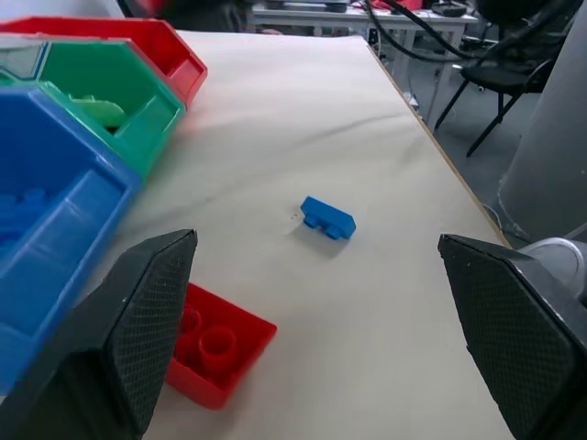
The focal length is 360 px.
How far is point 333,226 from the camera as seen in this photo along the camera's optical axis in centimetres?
20.8

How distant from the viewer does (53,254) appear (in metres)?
0.14

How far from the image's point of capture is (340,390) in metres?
0.13

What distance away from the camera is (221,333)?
0.423ft

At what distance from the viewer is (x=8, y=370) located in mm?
103

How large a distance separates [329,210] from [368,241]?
2.9cm

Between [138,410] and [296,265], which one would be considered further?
[296,265]

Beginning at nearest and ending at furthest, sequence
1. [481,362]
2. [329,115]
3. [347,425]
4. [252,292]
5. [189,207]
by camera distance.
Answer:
[481,362]
[347,425]
[252,292]
[189,207]
[329,115]

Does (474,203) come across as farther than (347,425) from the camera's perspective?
Yes

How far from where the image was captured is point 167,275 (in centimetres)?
8.0

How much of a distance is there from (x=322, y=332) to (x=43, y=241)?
11.6 centimetres

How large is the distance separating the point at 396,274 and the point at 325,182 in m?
0.10

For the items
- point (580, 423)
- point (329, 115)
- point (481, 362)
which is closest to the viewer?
point (580, 423)

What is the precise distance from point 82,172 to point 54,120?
0.03m

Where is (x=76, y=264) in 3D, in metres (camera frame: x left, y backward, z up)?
(0.086, -0.143, -0.017)

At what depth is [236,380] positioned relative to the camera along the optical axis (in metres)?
0.12

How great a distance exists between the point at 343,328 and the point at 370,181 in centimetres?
13.7

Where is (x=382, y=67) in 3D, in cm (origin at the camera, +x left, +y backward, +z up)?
(-13.9, -55.1, 23.8)

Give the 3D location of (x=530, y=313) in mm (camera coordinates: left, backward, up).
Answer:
(-44, -66, -17)

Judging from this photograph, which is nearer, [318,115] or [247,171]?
[247,171]

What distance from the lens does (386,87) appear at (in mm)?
460

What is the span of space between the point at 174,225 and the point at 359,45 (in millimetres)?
612

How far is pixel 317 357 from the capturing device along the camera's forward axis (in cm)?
14.3
